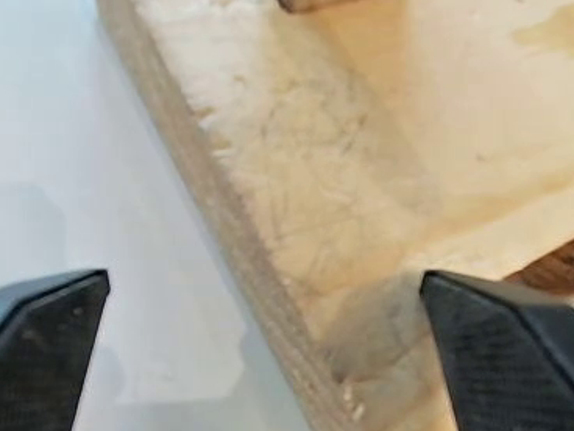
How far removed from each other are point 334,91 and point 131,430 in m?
0.097

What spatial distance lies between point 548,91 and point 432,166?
0.161ft

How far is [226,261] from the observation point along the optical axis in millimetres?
128

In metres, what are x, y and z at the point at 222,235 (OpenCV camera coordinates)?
(-0.017, 0.005, 0.125)

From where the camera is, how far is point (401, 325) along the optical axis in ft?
0.325

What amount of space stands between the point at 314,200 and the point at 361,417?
47mm

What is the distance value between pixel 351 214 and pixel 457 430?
0.049 meters

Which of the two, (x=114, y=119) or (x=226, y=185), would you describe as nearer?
(x=226, y=185)

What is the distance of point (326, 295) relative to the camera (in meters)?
0.099

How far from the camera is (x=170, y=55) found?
11.8 centimetres

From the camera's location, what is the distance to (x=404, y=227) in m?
0.111

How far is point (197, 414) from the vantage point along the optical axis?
0.367ft

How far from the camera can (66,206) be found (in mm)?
126

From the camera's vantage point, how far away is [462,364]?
0.276 feet

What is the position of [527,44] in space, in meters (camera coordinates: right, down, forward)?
(0.070, -0.049, 0.152)

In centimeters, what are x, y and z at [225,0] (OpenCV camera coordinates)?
(-1.6, -5.5, 13.0)

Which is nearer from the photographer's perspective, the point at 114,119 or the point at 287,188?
the point at 287,188

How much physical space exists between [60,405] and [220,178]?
2.31 inches

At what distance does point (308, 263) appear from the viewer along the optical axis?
0.102 meters

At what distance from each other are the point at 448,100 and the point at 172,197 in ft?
0.259
